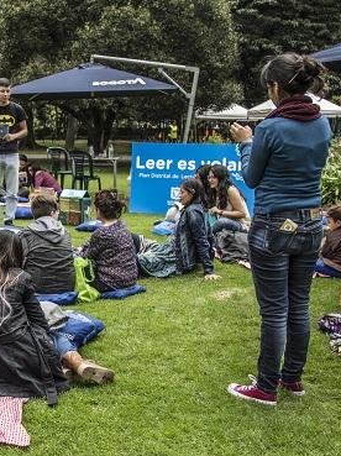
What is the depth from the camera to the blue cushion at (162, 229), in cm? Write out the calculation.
Edge pixels: (152, 228), (174, 228)
Actual size parallel to the image plane ≈ 30.6 cm
Size in pixels = 174 - 152 = 22 px
Focal length ≈ 710 px
Distance = focal length × actual size / size in pixels = 710 × 30.6 / 22 = 987.5 cm
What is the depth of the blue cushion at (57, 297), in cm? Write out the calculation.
Edge pixels: (38, 300), (77, 296)
Actual size parallel to the image plane ≈ 33.5 cm
Size in pixels = √((77 - 38)² + (300 - 296)²) = 39 px
Distance = focal length × actual size / size in pixels = 710 × 33.5 / 39 = 609.9 cm
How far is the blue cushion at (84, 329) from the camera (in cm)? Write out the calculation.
Edge pixels: (67, 311), (97, 336)
Actual size parallel to the image plane ≈ 28.7 cm
Size in pixels = √((97 - 67)² + (336 - 311)²) = 39 px
Distance = focal length × actual size / size in pixels = 710 × 28.7 / 39 = 522.5 cm
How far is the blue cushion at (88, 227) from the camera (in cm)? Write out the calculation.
Edge pixels: (75, 228), (101, 225)
Actual size parallel to the image plane ≈ 37.5 cm
Size in pixels = √((101 - 75)² + (228 - 225)²) = 26 px
Distance = focal length × actual size / size in pixels = 710 × 37.5 / 26 = 1024.0 cm
